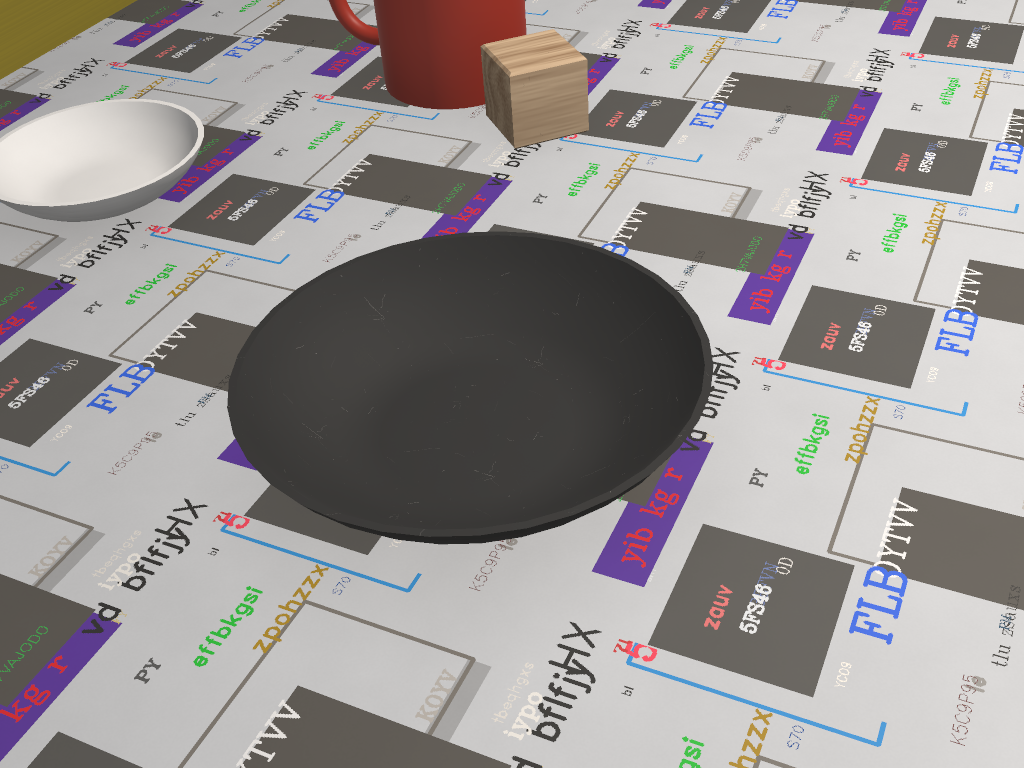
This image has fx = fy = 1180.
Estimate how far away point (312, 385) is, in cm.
45.5
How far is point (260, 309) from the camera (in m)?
0.523
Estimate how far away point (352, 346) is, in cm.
47.3
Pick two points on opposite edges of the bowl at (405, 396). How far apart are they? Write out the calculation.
Physical span ≈ 17.0 cm
Endpoints: (230, 422), (711, 353)
Apparent span = √((711 - 230)² + (422 - 353)²) = 486 px
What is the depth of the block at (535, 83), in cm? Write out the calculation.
Physical span ≈ 5.8 cm
Endpoints: (525, 35), (548, 140)
Apparent span = √((548 - 525)² + (140 - 35)²) = 107 px
Depth = focal length · physical span / apparent span = 1180 · 5.8 / 107 = 64.0 cm
